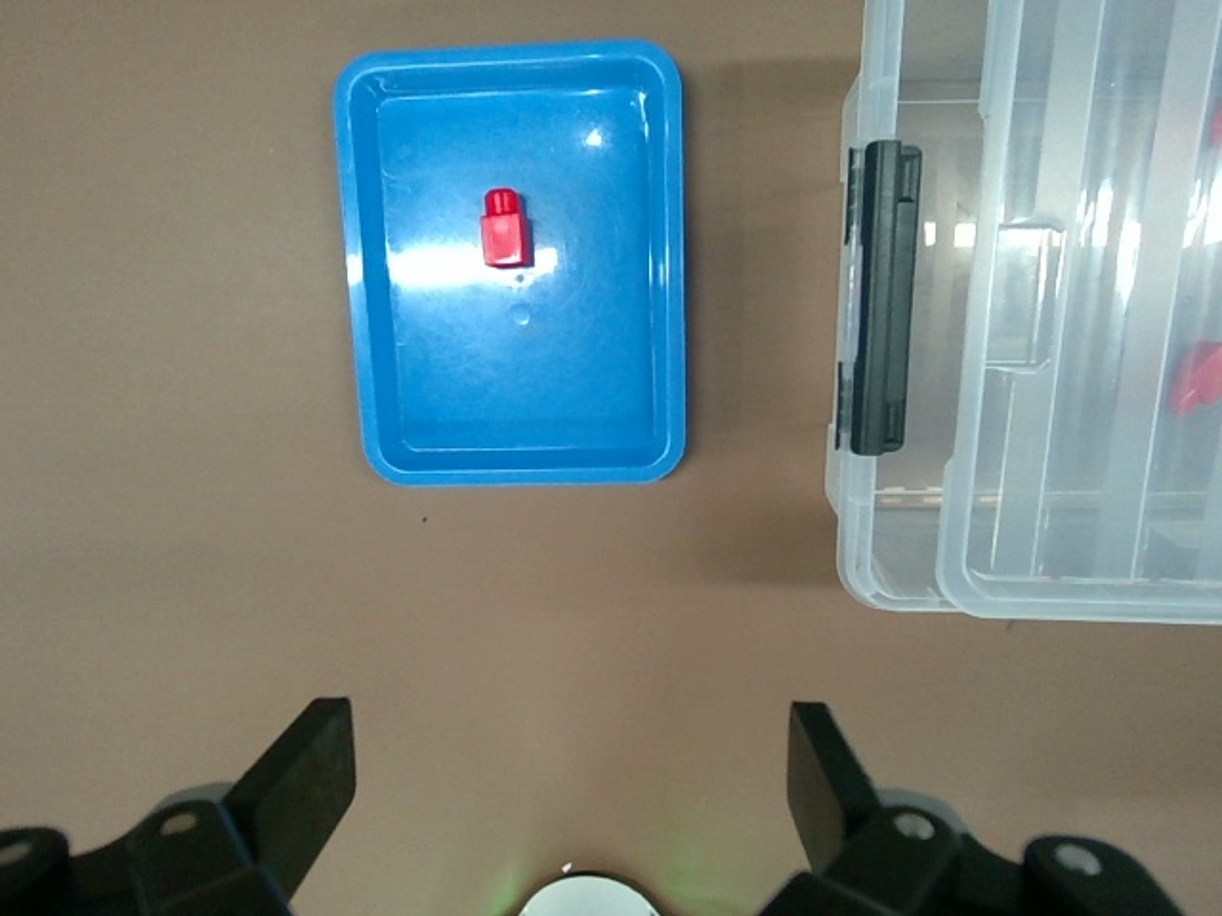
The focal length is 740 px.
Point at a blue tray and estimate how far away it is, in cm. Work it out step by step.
Location: (541, 373)
Endpoints: (506, 48), (514, 481)
Span in pixels = √((514 - 506)² + (481 - 48)²) = 433 px
True span ≈ 32.8 cm
Distance from the camera = focal length · true span / span in pixels = 740 · 32.8 / 433 = 56.1 cm
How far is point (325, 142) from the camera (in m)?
0.587
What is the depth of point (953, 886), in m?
0.097
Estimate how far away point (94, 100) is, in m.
0.589
